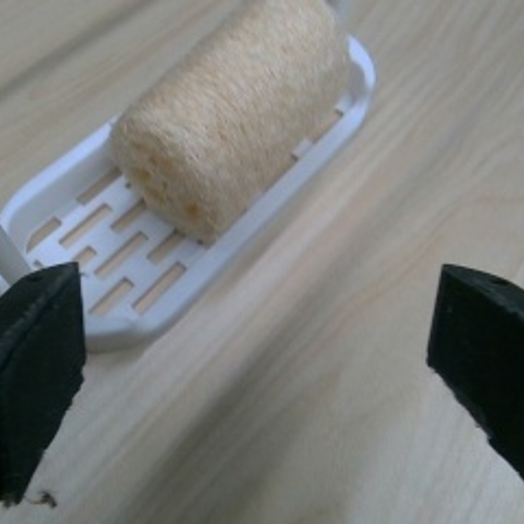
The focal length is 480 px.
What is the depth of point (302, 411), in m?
0.141
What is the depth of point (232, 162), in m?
0.137
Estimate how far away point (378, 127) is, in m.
0.195
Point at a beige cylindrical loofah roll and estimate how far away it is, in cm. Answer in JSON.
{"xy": [208, 136], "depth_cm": 13.3}
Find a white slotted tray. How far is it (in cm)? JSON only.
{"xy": [75, 217], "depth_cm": 17.1}
